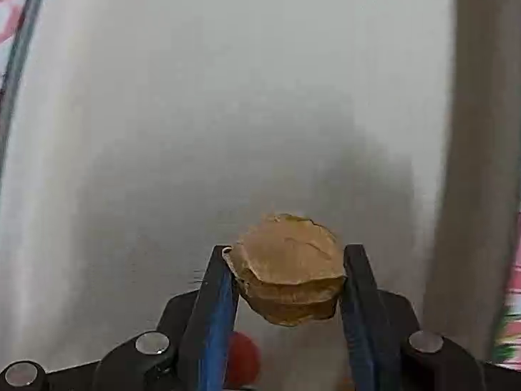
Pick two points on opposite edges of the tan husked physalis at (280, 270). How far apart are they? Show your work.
Physical span ≈ 2.8 cm
Opposite edges: (236, 280), (342, 258)
Span in pixels = √((342 − 236)² + (280 − 258)²) = 108 px
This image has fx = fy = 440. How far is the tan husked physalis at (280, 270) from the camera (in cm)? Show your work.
Distance = focal length × physical span / span in pixels = 440 × 2.8 / 108 = 11.4 cm
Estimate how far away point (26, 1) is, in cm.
17.8
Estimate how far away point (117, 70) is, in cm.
18.2
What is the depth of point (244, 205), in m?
0.180
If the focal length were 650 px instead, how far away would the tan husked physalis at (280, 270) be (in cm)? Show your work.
Distance = focal length × physical span / span in pixels = 650 × 2.8 / 108 = 16.9 cm
